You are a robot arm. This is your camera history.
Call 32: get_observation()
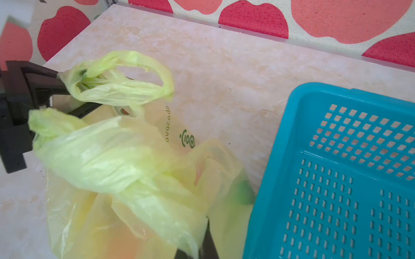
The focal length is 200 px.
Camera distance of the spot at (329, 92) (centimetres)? From where the picture was taken, the spot at (329, 92) is about 24.8 centimeters away.
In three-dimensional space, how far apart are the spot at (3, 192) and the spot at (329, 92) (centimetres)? The distance of the spot at (3, 192) from the spot at (329, 92) is about 54.1 centimeters.
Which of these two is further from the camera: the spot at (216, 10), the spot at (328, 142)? Of the pair the spot at (216, 10) and the spot at (328, 142), the one farther out is the spot at (216, 10).
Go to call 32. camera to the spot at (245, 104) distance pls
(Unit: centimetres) From the lens, the spot at (245, 104) is about 38.0 centimeters away.
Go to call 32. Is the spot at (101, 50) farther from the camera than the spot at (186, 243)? Yep.
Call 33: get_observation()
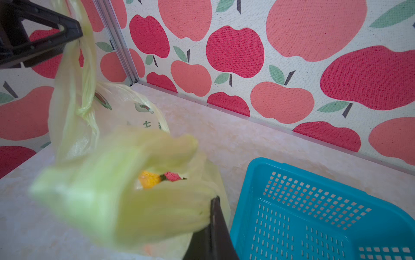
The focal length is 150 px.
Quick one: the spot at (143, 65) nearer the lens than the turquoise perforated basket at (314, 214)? Nope.
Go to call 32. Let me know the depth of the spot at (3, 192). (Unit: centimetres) From the lens, the spot at (3, 192) is about 33.4 centimeters away.
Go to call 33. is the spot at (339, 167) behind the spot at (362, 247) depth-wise Yep.
